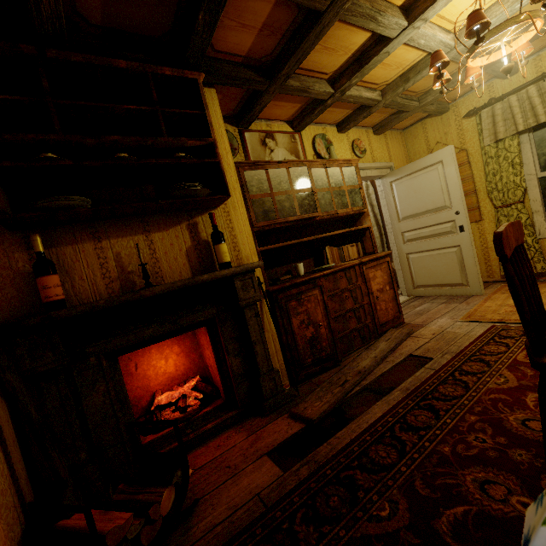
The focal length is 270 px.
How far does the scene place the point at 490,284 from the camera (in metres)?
4.30

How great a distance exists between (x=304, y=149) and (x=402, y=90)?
131cm

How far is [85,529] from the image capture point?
3.74 ft

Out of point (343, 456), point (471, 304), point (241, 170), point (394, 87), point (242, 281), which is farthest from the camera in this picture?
point (471, 304)

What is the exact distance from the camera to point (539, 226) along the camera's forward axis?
12.3 feet

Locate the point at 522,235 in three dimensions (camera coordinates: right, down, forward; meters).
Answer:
(1.26, -0.19, 1.38)

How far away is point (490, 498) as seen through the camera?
3.79 feet

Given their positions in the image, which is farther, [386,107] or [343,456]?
[386,107]

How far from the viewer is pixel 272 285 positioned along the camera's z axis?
2.80 metres

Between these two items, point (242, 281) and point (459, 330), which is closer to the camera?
point (242, 281)

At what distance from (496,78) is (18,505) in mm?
6285

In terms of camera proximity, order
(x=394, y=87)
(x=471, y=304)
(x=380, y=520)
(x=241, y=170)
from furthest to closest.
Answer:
(x=471, y=304), (x=394, y=87), (x=241, y=170), (x=380, y=520)

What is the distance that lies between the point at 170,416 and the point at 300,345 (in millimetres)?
1268

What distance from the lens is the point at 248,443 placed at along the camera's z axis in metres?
1.93

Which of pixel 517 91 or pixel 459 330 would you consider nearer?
pixel 459 330

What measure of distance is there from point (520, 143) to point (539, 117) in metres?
0.35

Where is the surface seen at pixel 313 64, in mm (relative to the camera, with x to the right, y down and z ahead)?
(387, -1994, 2609)

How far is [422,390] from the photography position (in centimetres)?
201

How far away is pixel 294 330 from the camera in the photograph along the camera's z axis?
8.59ft

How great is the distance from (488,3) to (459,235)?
2446 mm

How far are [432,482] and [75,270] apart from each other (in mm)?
2352

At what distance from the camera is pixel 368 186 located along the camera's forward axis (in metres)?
5.69

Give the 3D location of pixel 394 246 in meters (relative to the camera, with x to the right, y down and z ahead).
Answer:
(2.10, -0.46, 4.72)
